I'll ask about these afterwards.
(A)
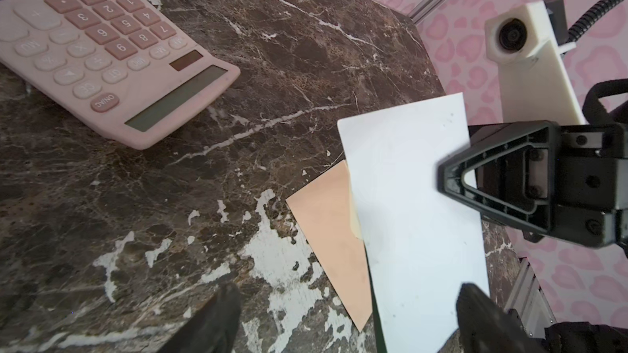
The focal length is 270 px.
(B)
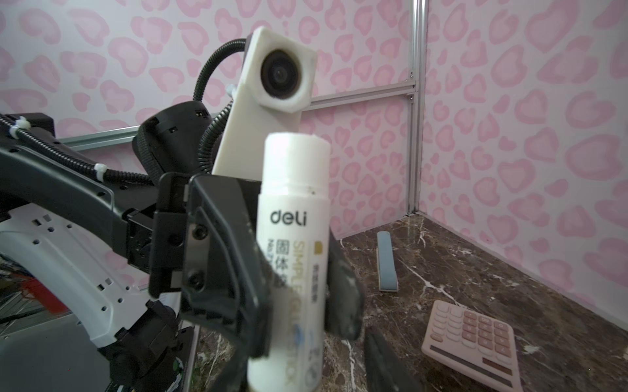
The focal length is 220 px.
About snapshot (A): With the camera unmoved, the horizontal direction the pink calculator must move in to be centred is right.
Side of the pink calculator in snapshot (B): right.
